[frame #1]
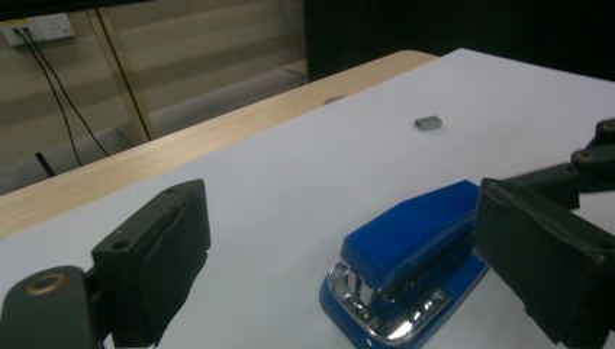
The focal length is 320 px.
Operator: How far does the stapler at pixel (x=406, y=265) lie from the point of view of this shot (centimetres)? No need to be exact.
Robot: From the look of it, the stapler at pixel (x=406, y=265) is 14 centimeters from the camera.
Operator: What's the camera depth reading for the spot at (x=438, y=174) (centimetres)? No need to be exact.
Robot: From the look of it, the spot at (x=438, y=174) is 26 centimeters from the camera.
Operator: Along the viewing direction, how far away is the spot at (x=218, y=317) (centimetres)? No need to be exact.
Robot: From the viewpoint of this photo, the spot at (x=218, y=317) is 17 centimeters away.
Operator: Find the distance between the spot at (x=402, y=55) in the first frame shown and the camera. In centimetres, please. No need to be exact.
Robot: The z-distance from the camera to the spot at (x=402, y=55) in the first frame shown is 55 centimeters.
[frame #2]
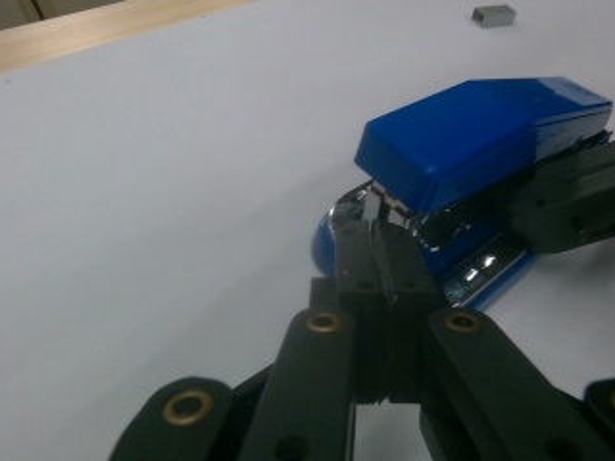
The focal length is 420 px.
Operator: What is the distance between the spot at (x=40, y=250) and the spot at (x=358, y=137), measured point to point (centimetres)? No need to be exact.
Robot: Straight-line distance, the spot at (x=40, y=250) to the spot at (x=358, y=137): 13 centimeters.
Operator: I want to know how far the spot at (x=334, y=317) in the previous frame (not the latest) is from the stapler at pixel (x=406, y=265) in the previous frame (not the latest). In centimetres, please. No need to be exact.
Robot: distance from the spot at (x=334, y=317) in the previous frame (not the latest) to the stapler at pixel (x=406, y=265) in the previous frame (not the latest) is roughly 5 centimeters
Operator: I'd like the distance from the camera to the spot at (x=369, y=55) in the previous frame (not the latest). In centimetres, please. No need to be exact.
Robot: Looking through the camera, the spot at (x=369, y=55) in the previous frame (not the latest) is about 115 centimeters away.
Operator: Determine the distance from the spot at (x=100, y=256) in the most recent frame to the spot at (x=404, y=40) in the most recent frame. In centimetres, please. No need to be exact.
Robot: A string stretched from the spot at (x=100, y=256) in the most recent frame to the spot at (x=404, y=40) in the most recent frame would measure 20 centimeters.
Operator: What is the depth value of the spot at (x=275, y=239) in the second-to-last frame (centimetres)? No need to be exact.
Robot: The z-distance from the camera to the spot at (x=275, y=239) in the second-to-last frame is 21 centimeters.
